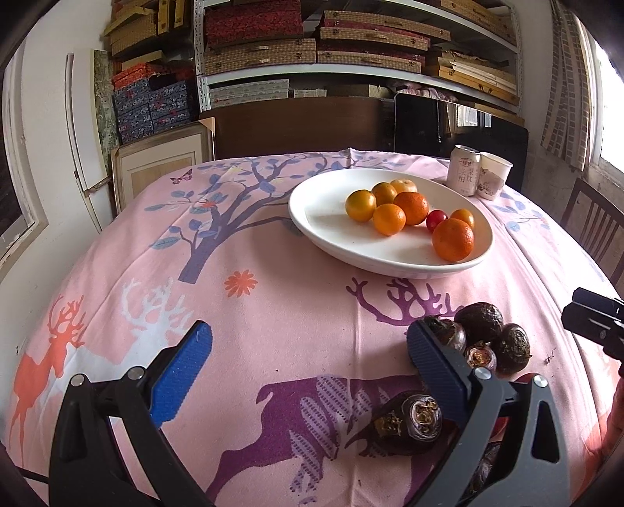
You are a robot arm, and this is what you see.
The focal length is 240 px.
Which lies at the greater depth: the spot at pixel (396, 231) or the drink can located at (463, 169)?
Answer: the drink can located at (463, 169)
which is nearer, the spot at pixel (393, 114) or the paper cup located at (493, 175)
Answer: The paper cup located at (493, 175) is closest.
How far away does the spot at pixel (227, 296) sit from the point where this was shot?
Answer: Estimated at 20.6 cm.
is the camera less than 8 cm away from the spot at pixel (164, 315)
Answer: No.
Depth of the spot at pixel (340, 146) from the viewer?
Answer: Its depth is about 106.9 cm.
